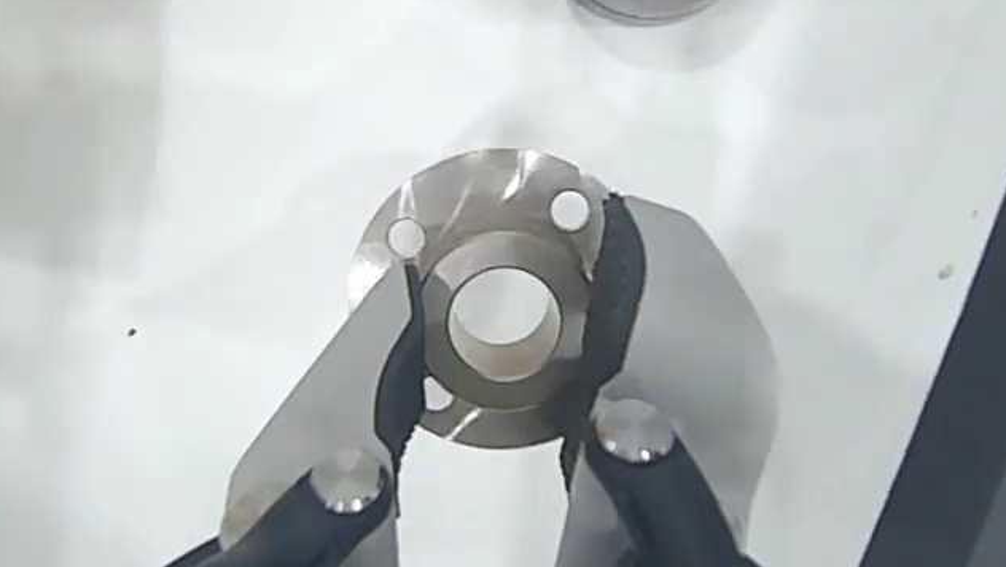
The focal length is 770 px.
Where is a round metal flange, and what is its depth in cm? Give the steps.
Pixel: (494, 209)
Edge pixels: (458, 441), (486, 150)
Apparent size = √((486 - 458)² + (441 - 150)²) = 292 px
Physical size ≈ 5.0 cm
Distance from the camera = focal length × physical size / apparent size = 770 × 5.0 / 292 = 13.2 cm
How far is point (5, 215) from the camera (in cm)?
20.5
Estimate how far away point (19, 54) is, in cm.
19.8
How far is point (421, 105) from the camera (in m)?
0.190
